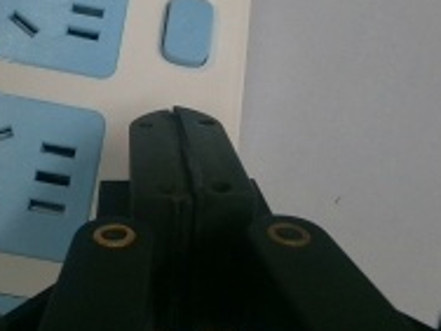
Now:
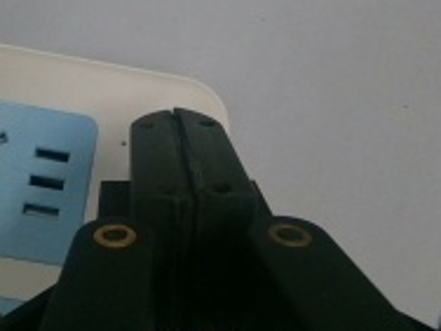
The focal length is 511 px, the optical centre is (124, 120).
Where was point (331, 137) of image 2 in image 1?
[348, 16]
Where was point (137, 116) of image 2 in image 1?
moved
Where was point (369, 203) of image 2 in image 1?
[383, 75]
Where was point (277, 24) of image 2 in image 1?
out of view
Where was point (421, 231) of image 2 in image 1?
[431, 102]
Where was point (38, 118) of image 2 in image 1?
out of view
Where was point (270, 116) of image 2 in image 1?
out of view
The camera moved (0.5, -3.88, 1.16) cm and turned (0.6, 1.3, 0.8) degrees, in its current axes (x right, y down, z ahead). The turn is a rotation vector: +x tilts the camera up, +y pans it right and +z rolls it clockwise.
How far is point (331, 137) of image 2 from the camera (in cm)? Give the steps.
In image 1: (348, 16)
Lens distortion: small
With the camera's turn undone = (348, 16) rotated by (-0.6, -1.3, -0.8) degrees = (332, 20)
Shift in y = 20 − 137 = -117 px
Pixels from centre = 20 − 120 = -100 px
Depth = (focal length × move down − pixels from centre × move ahead) ÷ shift = (511 × (-3.88) − (-100) × 1.16) ÷ (-117) = (-1982.68 − (-116)) ÷ (-117) = -1866.68 ÷ (-117) = 16.0 cm
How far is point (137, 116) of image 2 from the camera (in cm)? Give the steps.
In image 1: it moved, so can't triangulate
Depth by eye ≈ 12.4 cm
